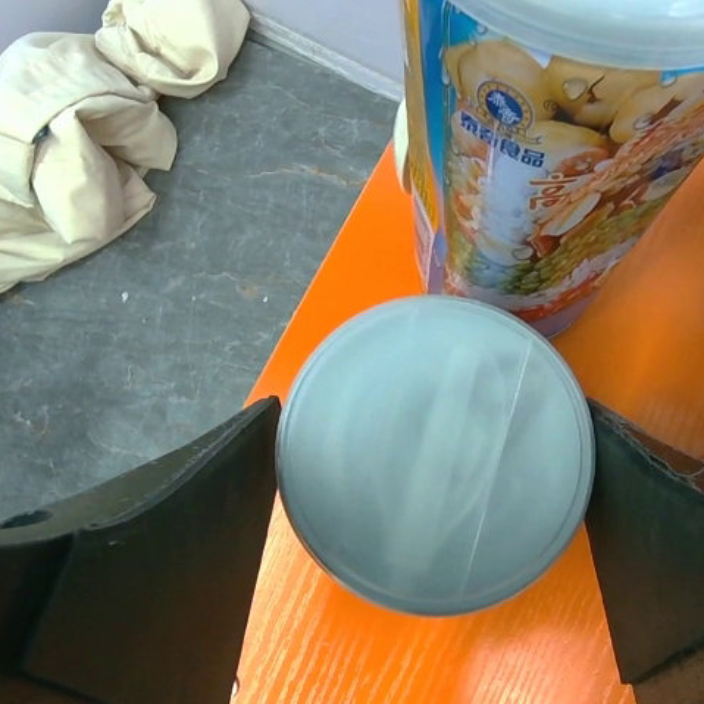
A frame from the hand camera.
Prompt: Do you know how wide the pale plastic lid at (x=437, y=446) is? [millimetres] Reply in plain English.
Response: 66 mm

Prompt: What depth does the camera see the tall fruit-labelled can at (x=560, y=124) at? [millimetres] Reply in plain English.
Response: 82 mm.

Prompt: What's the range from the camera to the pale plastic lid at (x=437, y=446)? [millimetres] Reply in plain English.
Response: The camera is 119 mm from the pale plastic lid at (x=437, y=446).

